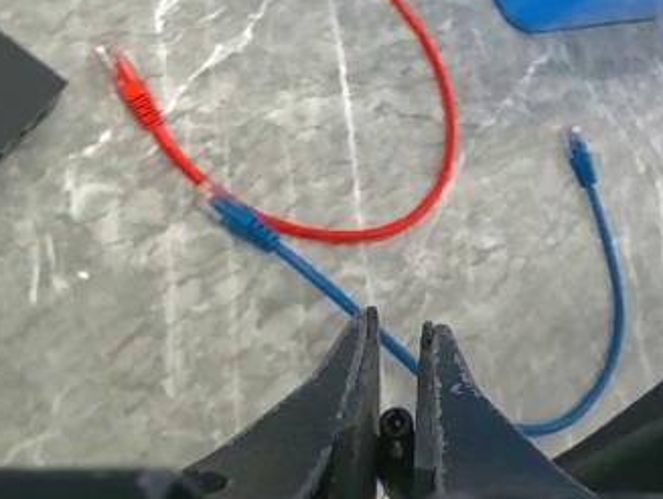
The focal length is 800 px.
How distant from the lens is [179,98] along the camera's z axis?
0.391 m

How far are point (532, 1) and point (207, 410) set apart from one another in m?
0.370

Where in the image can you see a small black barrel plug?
[386,424]

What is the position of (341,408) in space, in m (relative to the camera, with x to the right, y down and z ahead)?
(0.001, 0.020, 0.100)

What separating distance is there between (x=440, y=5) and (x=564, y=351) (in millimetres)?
245

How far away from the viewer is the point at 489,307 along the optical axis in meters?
0.449

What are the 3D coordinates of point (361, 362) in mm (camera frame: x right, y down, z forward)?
(5, 17, 121)

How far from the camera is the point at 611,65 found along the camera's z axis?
62.9 cm

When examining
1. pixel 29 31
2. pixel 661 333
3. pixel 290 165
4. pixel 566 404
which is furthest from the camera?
pixel 661 333

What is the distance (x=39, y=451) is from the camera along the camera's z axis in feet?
0.985

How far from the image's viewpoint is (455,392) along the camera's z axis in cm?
10.5

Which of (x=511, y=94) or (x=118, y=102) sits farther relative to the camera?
(x=511, y=94)

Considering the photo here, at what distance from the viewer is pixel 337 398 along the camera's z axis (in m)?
0.104

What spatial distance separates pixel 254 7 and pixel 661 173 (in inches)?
14.07

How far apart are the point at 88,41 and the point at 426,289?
0.673 ft

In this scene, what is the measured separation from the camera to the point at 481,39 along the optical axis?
0.542 m

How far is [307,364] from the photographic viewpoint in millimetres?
372
